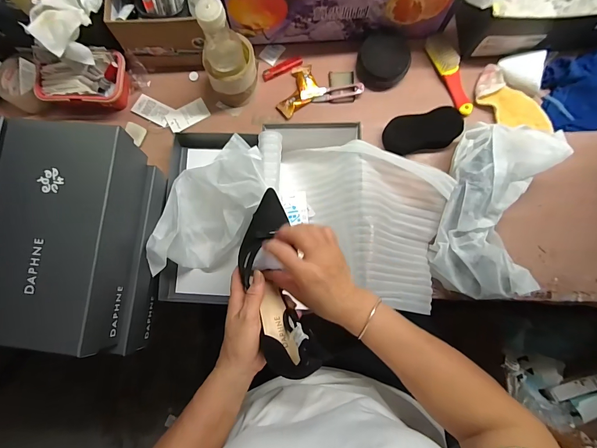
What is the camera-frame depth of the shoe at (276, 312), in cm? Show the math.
Opposite edges: (266, 189), (310, 374)
Real size across the line of sight ~ 23.6 cm
Apparent size = sqrt((310 - 266)**2 + (374 - 189)**2) = 190 px
Focal length ~ 330 px
Depth = focal length * real size / apparent size = 330 * 23.6 / 190 = 41.0 cm
